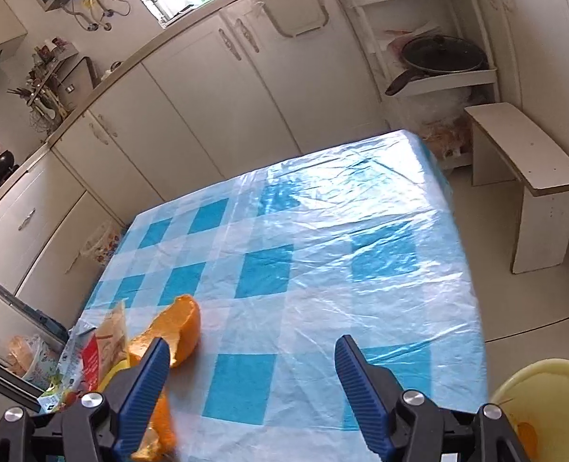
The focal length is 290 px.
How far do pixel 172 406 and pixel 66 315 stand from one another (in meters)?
1.28

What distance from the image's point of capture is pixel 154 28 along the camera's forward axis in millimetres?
1206

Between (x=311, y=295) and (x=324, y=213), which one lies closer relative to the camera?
(x=311, y=295)

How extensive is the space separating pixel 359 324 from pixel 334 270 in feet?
0.19

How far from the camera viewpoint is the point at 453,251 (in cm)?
19.9

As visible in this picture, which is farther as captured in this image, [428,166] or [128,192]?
[128,192]

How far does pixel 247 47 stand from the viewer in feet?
2.83

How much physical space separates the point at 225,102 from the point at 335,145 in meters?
0.45

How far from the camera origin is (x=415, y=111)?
772 millimetres

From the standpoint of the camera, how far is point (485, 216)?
27.07 inches

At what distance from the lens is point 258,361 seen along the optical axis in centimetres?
20.5

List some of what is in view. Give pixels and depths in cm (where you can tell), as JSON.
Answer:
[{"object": "table", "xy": [300, 260], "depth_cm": 26.5}, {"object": "pale yellow bowl", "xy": [550, 425]}, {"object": "orange peel", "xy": [182, 326], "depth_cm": 21.2}, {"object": "low wooden stool", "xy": [527, 175]}]

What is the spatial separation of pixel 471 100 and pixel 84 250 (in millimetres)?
1669

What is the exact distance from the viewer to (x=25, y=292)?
2.859 feet

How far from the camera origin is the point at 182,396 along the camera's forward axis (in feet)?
0.67

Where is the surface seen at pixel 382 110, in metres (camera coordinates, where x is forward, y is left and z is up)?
(0.975, -0.368, 0.453)

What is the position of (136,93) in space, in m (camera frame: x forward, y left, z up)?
(0.992, 0.584, 0.592)

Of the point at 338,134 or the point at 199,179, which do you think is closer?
the point at 338,134
